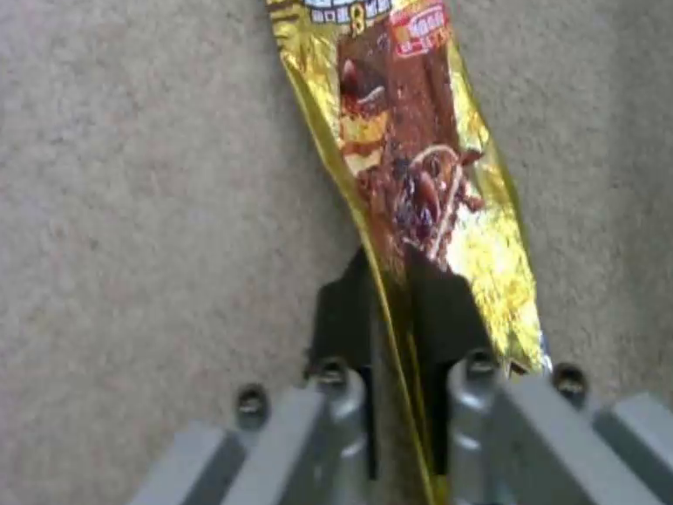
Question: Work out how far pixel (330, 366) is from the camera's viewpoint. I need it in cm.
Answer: Pixel (330, 366) sits about 9.4 centimetres away.

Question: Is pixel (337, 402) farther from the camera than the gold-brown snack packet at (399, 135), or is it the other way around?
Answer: The gold-brown snack packet at (399, 135) sits farther back.

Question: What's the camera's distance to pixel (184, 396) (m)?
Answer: Around 0.117 metres.

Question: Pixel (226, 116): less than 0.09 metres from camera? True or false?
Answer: false

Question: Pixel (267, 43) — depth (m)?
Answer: About 0.166 metres from the camera.

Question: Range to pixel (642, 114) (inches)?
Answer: Pixel (642, 114) sits about 7.2 inches away.

